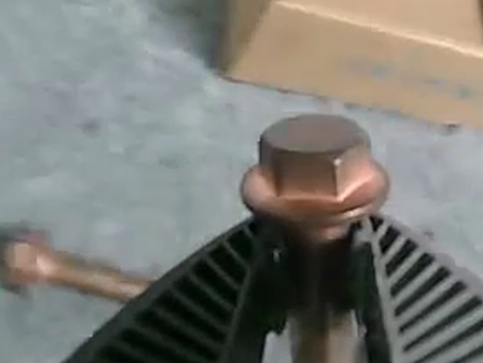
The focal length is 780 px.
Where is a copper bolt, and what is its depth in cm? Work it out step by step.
Pixel: (32, 260)
Endpoints: (1, 258), (120, 271)
Size in pixels = sqrt((120 - 1)**2 + (271 - 258)**2) = 120 px
Actual size ~ 3.4 cm
Depth = focal length * actual size / size in pixels = 780 * 3.4 / 120 = 22.1 cm
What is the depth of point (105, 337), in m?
0.099
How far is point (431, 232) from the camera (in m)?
0.307
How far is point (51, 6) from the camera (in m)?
0.289
